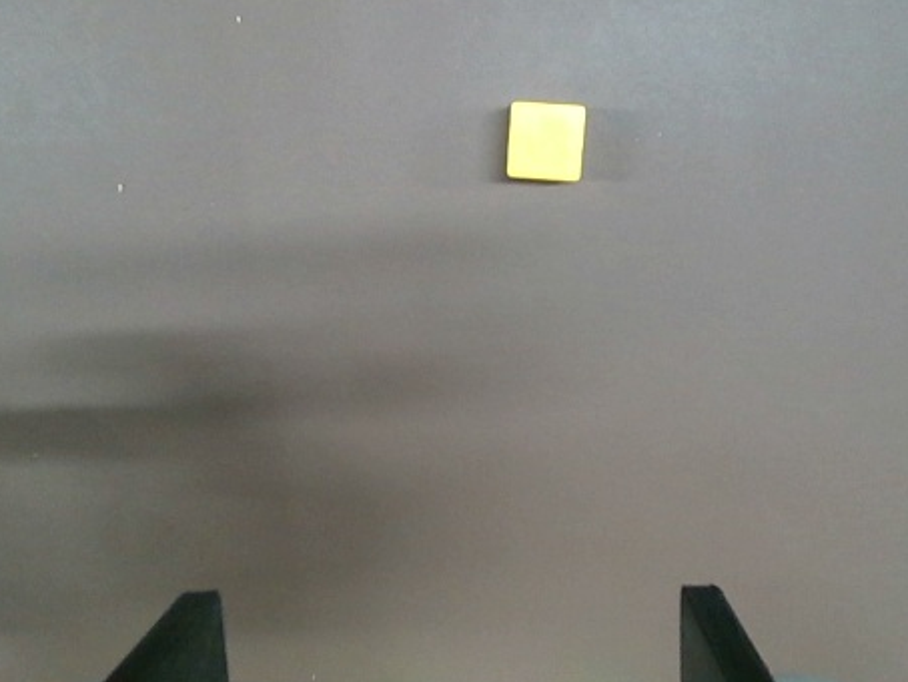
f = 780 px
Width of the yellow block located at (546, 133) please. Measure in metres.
~0.049m
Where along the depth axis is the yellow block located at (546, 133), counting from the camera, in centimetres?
~52.7cm
